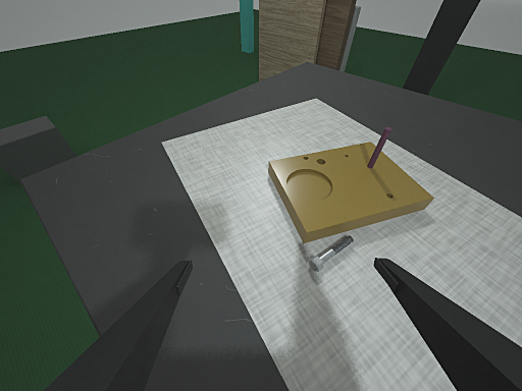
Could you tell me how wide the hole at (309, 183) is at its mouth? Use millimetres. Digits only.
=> 55
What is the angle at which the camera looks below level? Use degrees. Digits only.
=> 48
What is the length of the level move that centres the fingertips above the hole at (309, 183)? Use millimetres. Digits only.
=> 149
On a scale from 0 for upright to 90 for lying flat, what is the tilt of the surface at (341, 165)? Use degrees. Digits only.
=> 90
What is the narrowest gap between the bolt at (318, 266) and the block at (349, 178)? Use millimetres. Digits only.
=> 8
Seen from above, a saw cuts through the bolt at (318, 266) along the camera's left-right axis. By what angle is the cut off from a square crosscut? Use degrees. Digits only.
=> 55
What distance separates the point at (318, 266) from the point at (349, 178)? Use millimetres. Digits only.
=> 122
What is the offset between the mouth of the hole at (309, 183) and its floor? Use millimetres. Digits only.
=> 5
